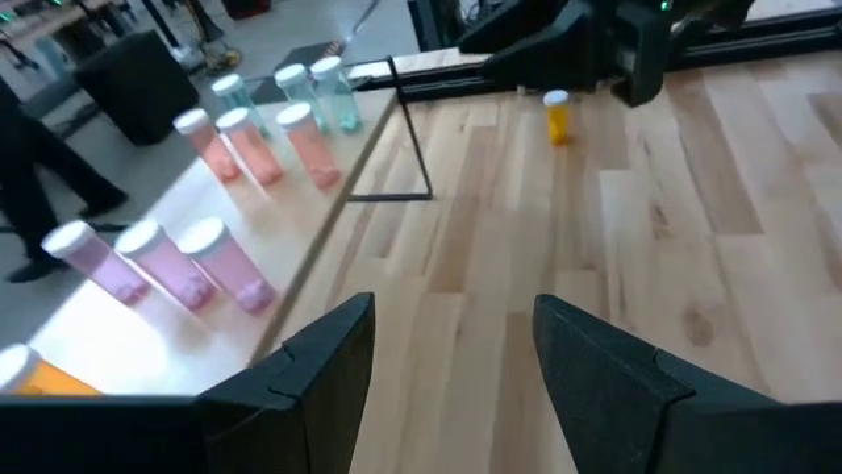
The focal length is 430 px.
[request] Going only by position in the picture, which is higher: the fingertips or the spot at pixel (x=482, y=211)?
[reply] the spot at pixel (x=482, y=211)
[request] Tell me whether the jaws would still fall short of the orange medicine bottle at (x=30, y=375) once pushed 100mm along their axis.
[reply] no
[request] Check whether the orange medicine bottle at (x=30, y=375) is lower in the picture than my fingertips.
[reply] yes
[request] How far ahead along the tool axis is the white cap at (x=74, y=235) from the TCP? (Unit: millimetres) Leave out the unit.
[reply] 150
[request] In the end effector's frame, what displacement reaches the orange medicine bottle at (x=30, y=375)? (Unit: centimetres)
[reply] left 19.3, then down 7.1, then forward 6.5
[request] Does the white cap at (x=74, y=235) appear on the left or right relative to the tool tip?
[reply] left
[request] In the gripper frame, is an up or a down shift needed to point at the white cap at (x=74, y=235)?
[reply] down
